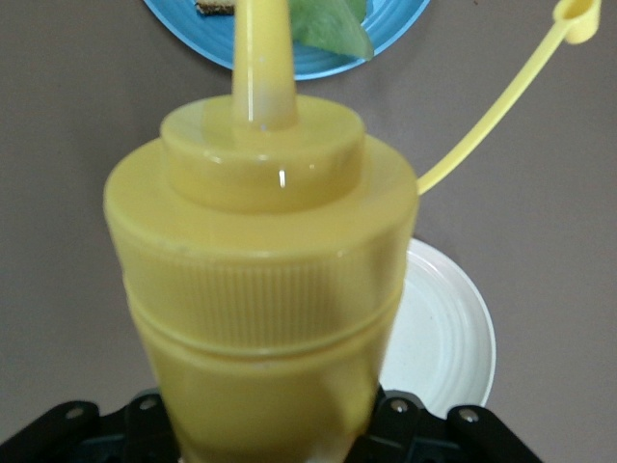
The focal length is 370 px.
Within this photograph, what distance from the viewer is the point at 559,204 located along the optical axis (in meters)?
0.28

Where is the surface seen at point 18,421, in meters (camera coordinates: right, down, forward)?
(-0.218, 0.141, 0.277)

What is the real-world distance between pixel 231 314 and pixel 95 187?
23.7 centimetres

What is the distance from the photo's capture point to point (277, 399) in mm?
71

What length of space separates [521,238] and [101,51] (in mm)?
319

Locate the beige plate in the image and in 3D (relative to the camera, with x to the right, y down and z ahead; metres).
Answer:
(443, 339), at (0.100, 0.080, 0.281)

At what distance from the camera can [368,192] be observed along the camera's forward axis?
0.11m

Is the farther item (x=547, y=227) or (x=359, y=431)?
(x=547, y=227)

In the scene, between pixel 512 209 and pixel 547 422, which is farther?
pixel 547 422

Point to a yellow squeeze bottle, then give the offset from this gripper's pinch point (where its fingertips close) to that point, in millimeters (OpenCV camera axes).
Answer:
(259, 280), offset (3, -52, -106)

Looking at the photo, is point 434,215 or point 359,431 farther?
point 434,215

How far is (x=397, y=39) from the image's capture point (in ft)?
0.81

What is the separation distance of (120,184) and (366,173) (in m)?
0.09

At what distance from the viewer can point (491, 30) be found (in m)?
0.25

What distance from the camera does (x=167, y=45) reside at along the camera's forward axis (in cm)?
23.9

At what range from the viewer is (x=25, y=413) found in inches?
10.87

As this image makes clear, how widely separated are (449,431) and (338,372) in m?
0.05

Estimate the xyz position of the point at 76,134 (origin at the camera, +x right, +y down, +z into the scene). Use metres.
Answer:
(-0.155, -0.065, 0.245)

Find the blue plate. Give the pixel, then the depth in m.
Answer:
[385,39], 0.227 m

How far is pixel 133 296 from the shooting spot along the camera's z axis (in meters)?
0.07
